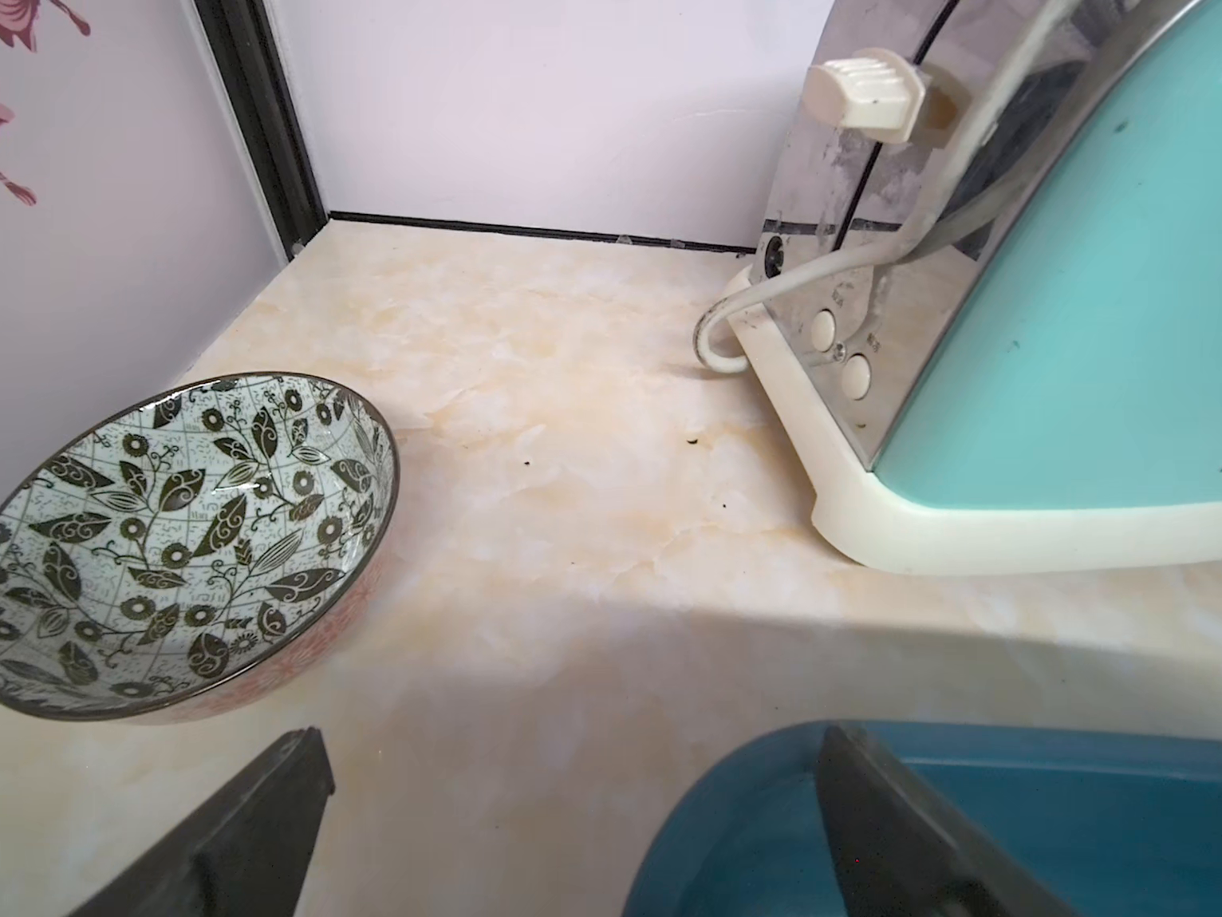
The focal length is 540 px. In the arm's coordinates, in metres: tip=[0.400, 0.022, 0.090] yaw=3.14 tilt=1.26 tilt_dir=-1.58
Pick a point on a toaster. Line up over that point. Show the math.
Toaster: at (1020, 310)
Spot straight below the gripper: (562, 863)
Error right in the image: about 0.120 m
Error up in the image: about 0.093 m
Image right, in the arm's axes = (cos(yaw), sin(yaw)) = (cos(3.14), sin(3.14)) = (-1.000, 0.002)
Image up, in the arm's axes = (-sin(yaw), cos(yaw)) = (-0.002, -1.000)
Move = error right * image right + error up * image up = 0.120 * (-1.000, 0.002) + 0.093 * (-0.002, -1.000) = (-0.120, -0.093) m
New position = tip + move = (0.400, 0.022) + (-0.120, -0.093) = (0.280, -0.071) m
Length of the move = sqrt((-0.120)^2 + (-0.093)^2) = 0.152 m
Lined up already (within 0.02 m)? 0.152 >= 0.02, so no
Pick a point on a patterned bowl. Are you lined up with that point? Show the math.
Patterned bowl: at (170, 567)
Spot straight below the gripper: (562, 863)
Error right in the image: about -0.141 m
Error up in the image: about 0.079 m
Image right, in the arm's axes = (cos(yaw), sin(yaw)) = (cos(3.14), sin(3.14)) = (-1.000, 0.002)
Image up, in the arm's axes = (-sin(yaw), cos(yaw)) = (-0.002, -1.000)
Move = error right * image right + error up * image up = -0.141 * (-1.000, 0.002) + 0.079 * (-0.002, -1.000) = (0.141, -0.079) m
New position = tip + move = (0.400, 0.022) + (0.141, -0.079) = (0.541, -0.057) m
Length of the move = sqrt(0.141^2 + (-0.079)^2) = 0.162 m
Lined up (within 0.02 m)? 0.162 >= 0.02, so no
